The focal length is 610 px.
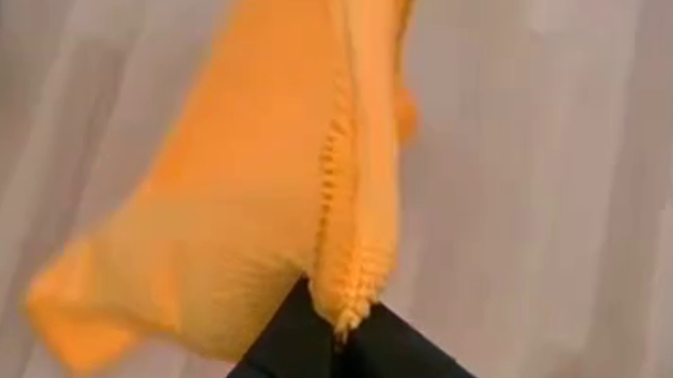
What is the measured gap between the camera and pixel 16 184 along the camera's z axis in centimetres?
37.6

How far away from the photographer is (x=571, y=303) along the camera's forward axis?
0.474 m

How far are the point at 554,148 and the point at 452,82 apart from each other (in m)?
0.096

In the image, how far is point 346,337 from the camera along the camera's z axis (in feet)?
0.279

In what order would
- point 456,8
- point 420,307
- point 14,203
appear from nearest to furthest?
point 14,203 → point 420,307 → point 456,8

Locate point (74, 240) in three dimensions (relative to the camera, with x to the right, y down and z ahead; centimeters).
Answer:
(-16.9, 3.3, 37.8)

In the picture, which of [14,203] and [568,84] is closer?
[14,203]

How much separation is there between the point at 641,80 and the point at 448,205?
0.209m

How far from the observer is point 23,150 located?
38.1cm

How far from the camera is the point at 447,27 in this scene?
49.2 centimetres

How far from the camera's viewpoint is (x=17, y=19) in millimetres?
397

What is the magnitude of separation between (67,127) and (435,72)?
0.272m

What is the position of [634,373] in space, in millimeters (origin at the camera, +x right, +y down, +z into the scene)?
(222, 139, 477)

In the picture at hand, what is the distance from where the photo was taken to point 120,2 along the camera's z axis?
420mm

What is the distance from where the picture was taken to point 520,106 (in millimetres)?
496

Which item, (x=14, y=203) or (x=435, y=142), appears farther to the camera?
(x=435, y=142)

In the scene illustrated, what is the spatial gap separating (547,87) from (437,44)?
0.096 m
